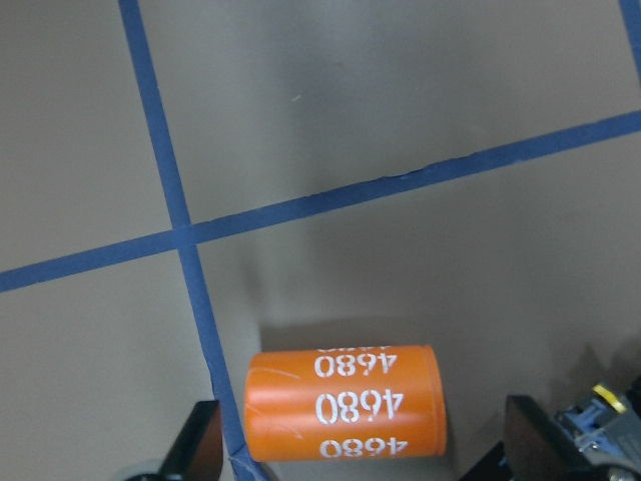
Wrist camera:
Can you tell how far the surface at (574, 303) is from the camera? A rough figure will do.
22 cm.

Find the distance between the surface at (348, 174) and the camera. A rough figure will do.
23 cm.

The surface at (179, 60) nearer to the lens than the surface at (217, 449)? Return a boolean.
False

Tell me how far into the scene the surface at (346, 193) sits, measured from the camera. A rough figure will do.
23 cm.

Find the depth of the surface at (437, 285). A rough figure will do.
23 cm.

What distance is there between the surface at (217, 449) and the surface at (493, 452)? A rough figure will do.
15 cm.

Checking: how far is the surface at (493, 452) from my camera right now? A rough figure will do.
22 cm.

